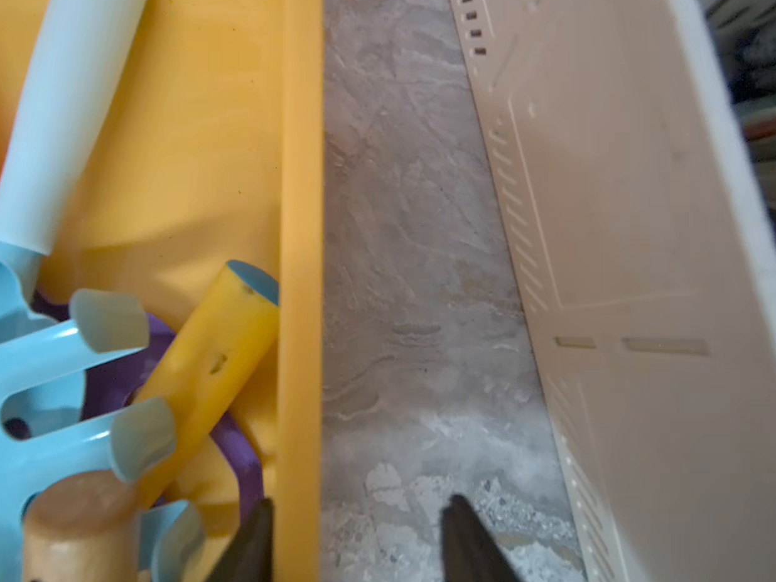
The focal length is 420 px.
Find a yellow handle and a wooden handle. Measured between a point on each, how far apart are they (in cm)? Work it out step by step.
Yellow handle: pixel (219, 348), depth ≈ 11.7 cm
Wooden handle: pixel (81, 518), depth ≈ 9.0 cm
Difference in the image plane ≈ 3.6 cm
Depth difference = 11.7 - 9.0 = 2.7 cm
Distance = √(difference in the image plane² + depth difference²) = √(3.6² + 2.7²) = 4.5 cm
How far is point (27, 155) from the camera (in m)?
0.121
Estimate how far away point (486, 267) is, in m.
0.152
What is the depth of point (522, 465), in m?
0.145
